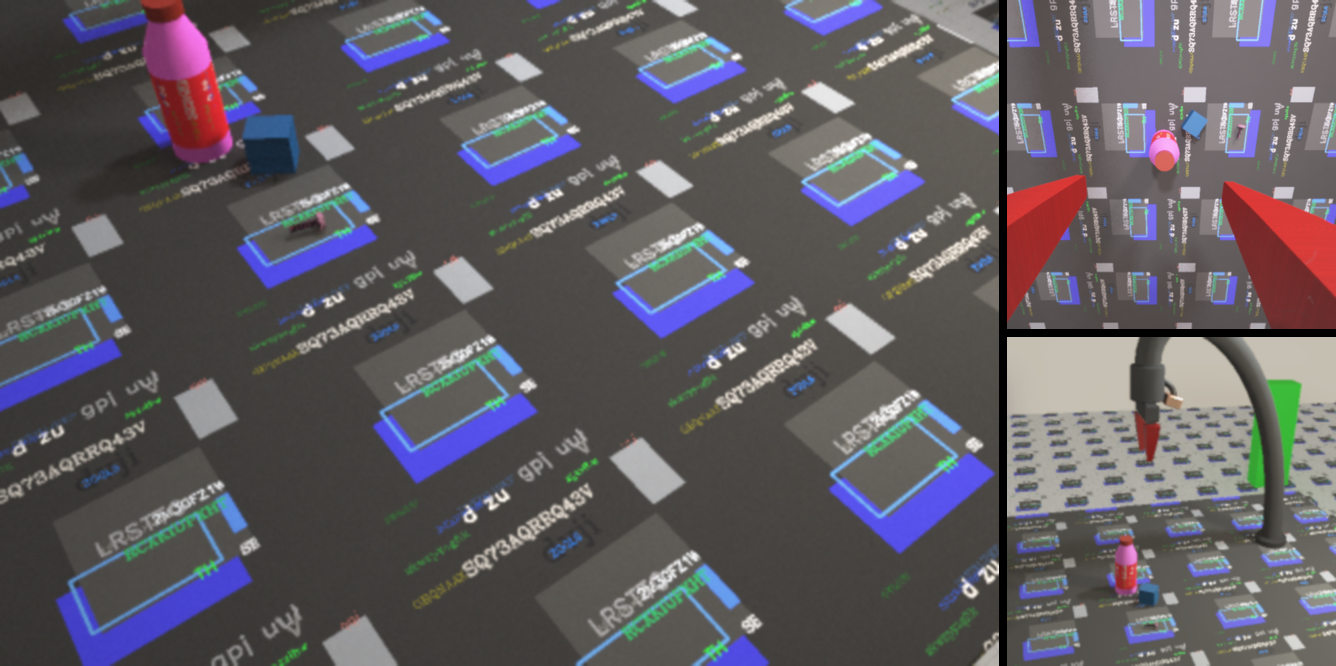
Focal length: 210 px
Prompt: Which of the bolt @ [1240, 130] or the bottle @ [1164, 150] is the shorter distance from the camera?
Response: bottle

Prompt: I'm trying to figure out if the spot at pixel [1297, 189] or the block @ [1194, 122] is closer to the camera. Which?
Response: block @ [1194, 122]

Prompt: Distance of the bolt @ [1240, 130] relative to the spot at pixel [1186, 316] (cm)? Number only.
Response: 54.0

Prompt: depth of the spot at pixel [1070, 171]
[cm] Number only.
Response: 46.6

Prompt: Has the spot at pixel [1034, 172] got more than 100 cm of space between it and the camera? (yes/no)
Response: no

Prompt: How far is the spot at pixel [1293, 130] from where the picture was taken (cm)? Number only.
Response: 46.1

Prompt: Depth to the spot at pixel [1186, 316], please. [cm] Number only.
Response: 61.6

